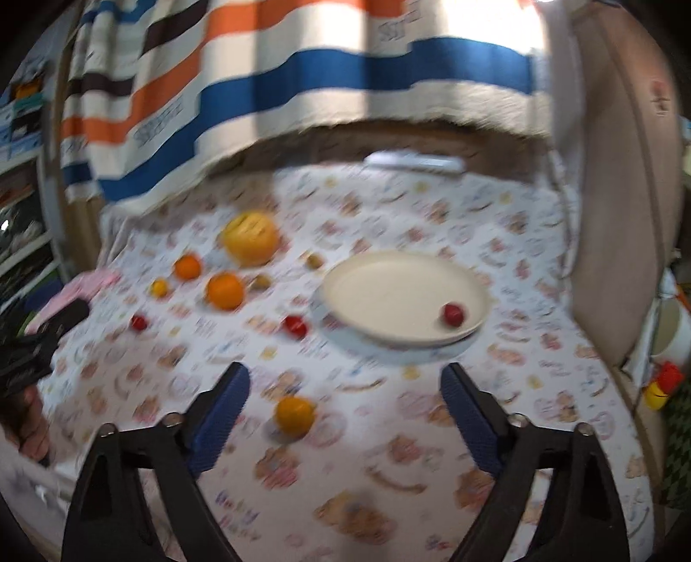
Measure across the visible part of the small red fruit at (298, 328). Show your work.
Real span ≈ 2.7 cm
Endpoints: (286, 316), (305, 336)
Span in pixels = √((305 − 286)² + (336 − 316)²) = 28 px
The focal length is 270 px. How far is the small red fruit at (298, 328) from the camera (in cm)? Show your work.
Depth = focal length × real span / span in pixels = 270 × 2.7 / 28 = 26.0 cm
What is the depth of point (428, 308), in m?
0.289
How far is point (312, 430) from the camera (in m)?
0.171
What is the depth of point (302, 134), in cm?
36.3
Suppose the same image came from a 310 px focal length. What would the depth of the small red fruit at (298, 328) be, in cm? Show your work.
Depth = focal length × real span / span in pixels = 310 × 2.7 / 28 = 29.9 cm
